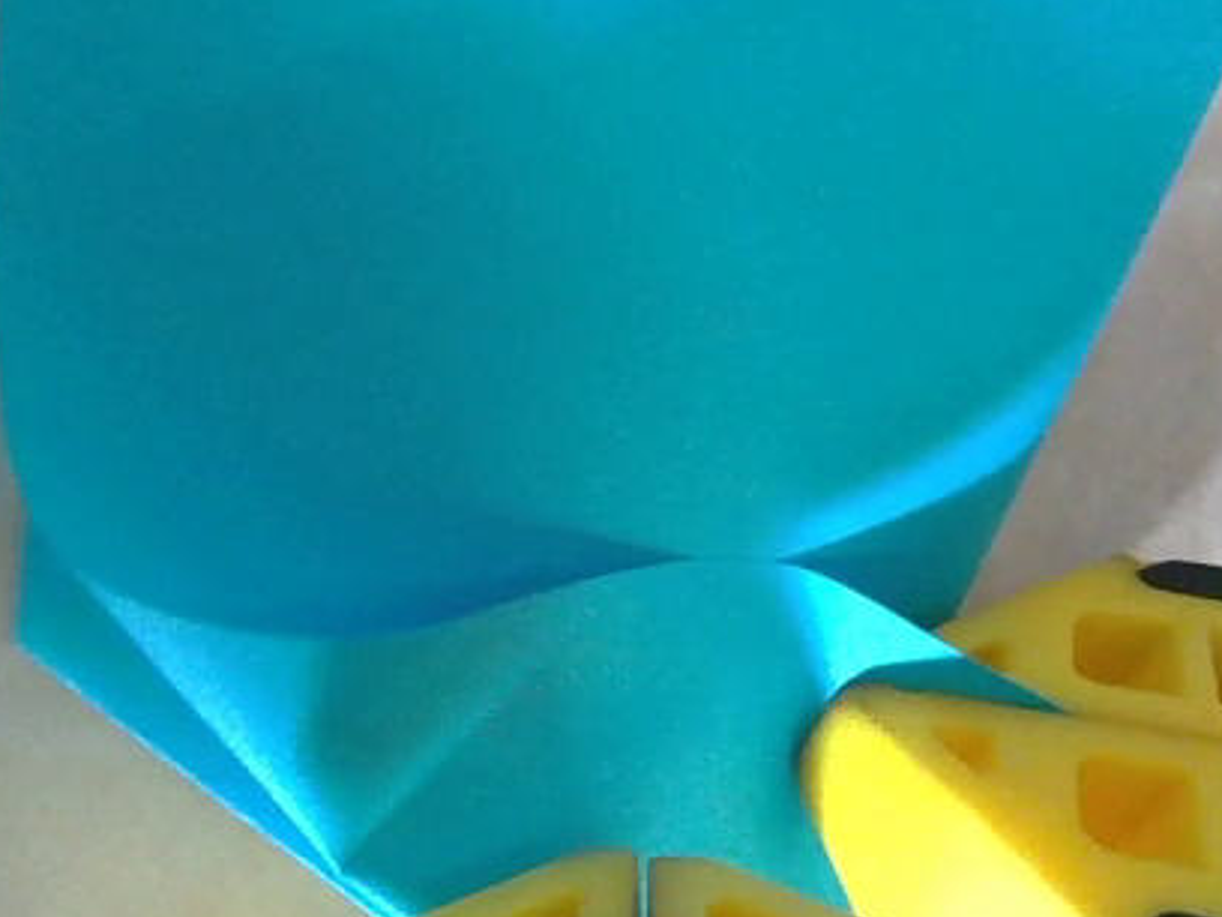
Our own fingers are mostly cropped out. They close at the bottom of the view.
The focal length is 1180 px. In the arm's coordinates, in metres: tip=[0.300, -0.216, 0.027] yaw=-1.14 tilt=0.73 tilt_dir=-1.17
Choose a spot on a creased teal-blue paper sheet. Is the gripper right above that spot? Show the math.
Creased teal-blue paper sheet: at (579, 190)
Where the gripper would land: (567, 845)
Offset right in the image ~ 0.004 m
Offset up in the image ~ 0.055 m
Image right, in the arm's axes = (cos(yaw), sin(yaw)) = (cos(-1.14), sin(-1.14)) = (0.418, -0.909)
Image up, in the arm's axes = (-sin(yaw), cos(yaw)) = (0.909, 0.418)
Move = offset right * image right + offset up * image up = 0.004 * (0.418, -0.909) + 0.055 * (0.909, 0.418) = (0.052, 0.019) m
New position = tip + move = (0.300, -0.216) + (0.052, 0.019) = (0.352, -0.197) m
Distance to move = sqrt(0.052**2 + 0.019**2) = 0.055 m
Lined up (within 0.02 m)? 0.055 >= 0.02, so no
